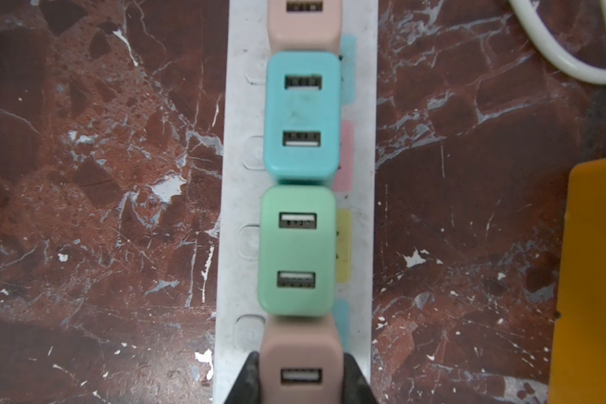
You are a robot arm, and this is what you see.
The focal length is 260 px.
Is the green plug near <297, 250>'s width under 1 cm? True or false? false
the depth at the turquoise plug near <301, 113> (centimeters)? 9 cm or so.
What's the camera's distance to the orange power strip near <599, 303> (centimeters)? Maybe 13 cm.
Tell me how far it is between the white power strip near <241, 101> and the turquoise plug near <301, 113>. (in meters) About 0.06 m.
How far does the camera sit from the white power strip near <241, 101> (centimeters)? Its depth is about 13 cm.
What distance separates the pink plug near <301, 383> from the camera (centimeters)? The pink plug near <301, 383> sits about 8 cm away.
